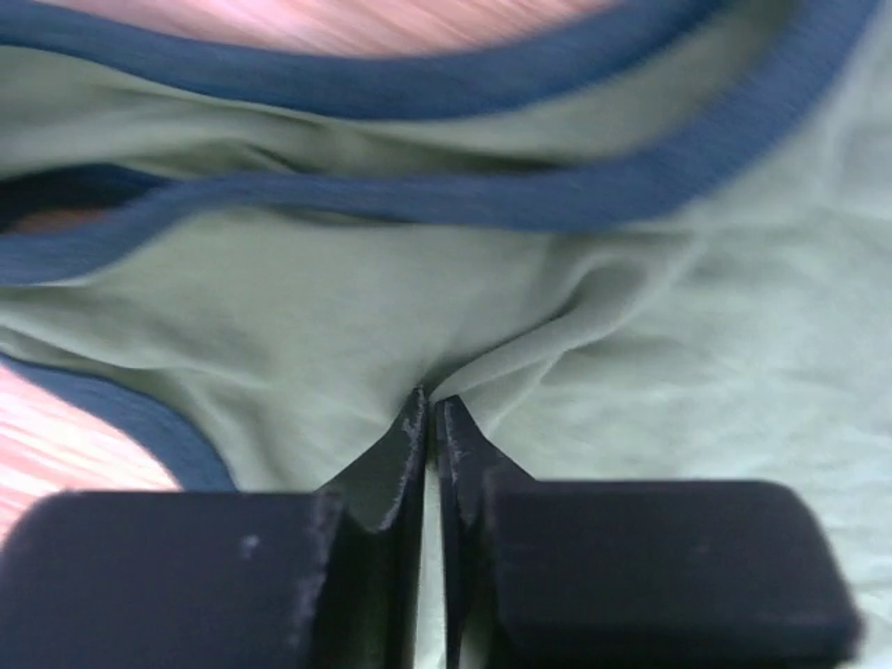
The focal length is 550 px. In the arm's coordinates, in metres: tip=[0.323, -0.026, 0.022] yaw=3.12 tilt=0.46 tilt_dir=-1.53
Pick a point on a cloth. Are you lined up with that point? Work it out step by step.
Cloth: at (248, 321)
Going straight down, the gripper lands at: (435, 392)
Offset right in the image ≈ -0.052 m
Offset up in the image ≈ 0.020 m
Image right, in the arm's axes = (cos(yaw), sin(yaw)) = (cos(3.12), sin(3.12)) = (-1.000, 0.022)
Image up, in the arm's axes = (-sin(yaw), cos(yaw)) = (-0.022, -1.000)
Move = offset right × image right + offset up × image up = -0.052 × (-1.000, 0.022) + 0.020 × (-0.022, -1.000) = (0.052, -0.021) m
Goal = tip + move = (0.323, -0.026) + (0.052, -0.021) = (0.375, -0.047) m
Distance to move = √(0.052² + (-0.021)²) = 0.056 m
Lined up (within 0.02 m)? 0.056 ≥ 0.02, so no
